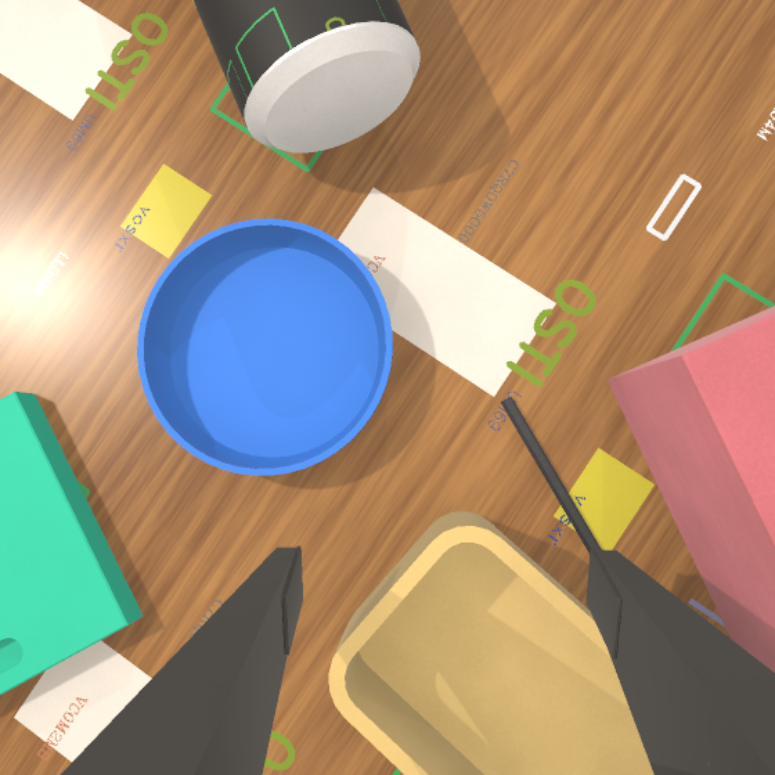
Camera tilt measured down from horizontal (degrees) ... 84
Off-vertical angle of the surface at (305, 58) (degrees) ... 44
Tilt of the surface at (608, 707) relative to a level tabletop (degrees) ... 0
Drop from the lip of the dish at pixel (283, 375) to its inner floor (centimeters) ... 1.3
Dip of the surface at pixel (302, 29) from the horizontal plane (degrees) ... 5
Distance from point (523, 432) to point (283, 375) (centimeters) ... 7.6
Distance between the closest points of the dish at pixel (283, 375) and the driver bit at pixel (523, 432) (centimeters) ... 3.6
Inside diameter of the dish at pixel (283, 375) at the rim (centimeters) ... 7.2
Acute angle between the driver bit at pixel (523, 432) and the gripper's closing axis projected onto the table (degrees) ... 60
